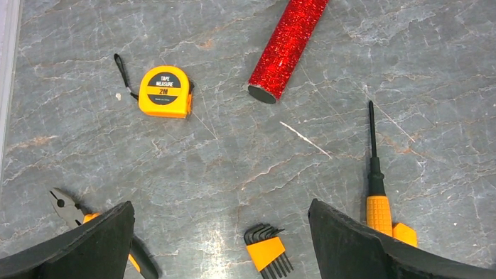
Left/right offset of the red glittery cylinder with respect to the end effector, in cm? 4.7 centimetres right.
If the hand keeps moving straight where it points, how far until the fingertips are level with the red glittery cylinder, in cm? Approx. 21.1 centimetres.
